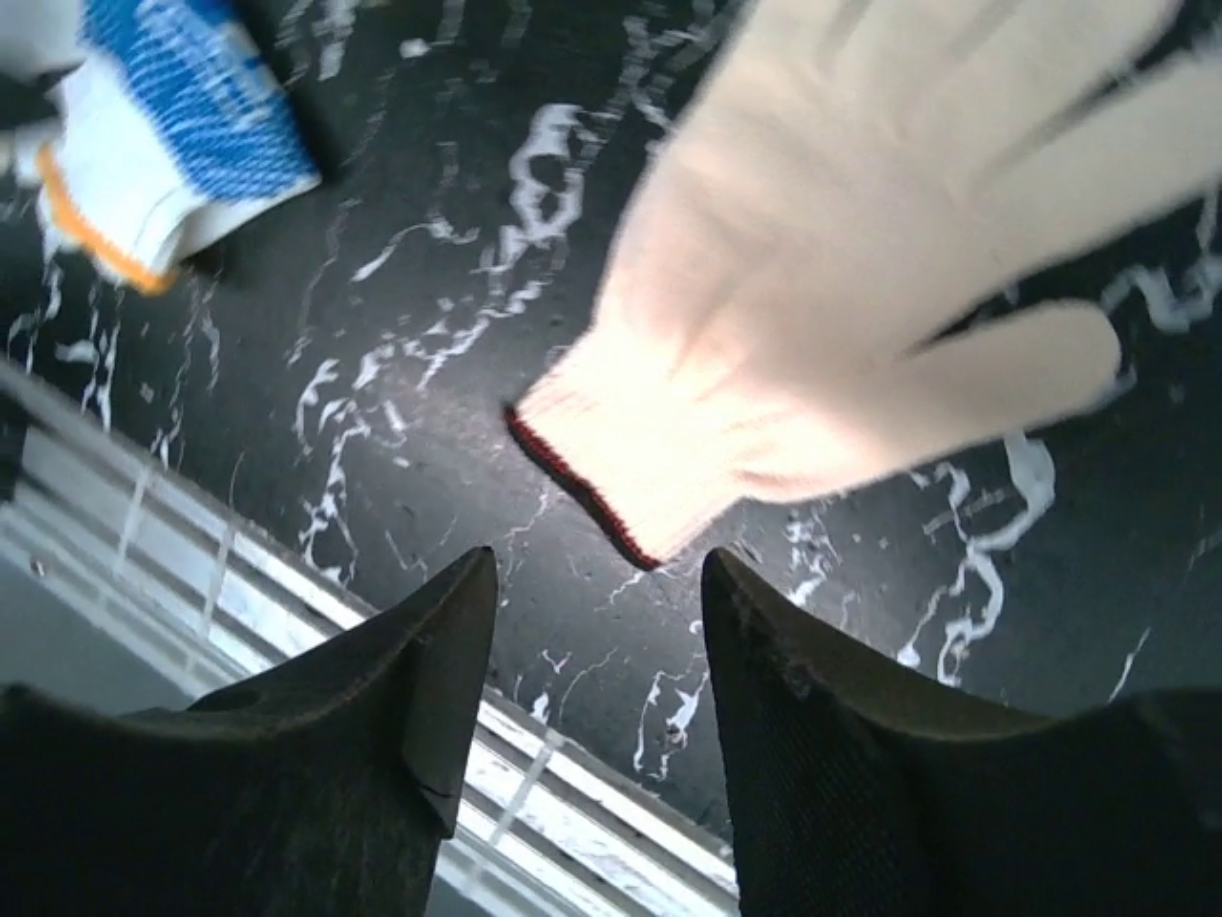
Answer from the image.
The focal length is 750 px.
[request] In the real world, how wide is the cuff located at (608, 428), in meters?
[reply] About 0.072 m.
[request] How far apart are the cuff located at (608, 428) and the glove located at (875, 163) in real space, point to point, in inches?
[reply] Approximately 4.4 in.
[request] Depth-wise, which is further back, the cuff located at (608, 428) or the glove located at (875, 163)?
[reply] The cuff lies farther out.
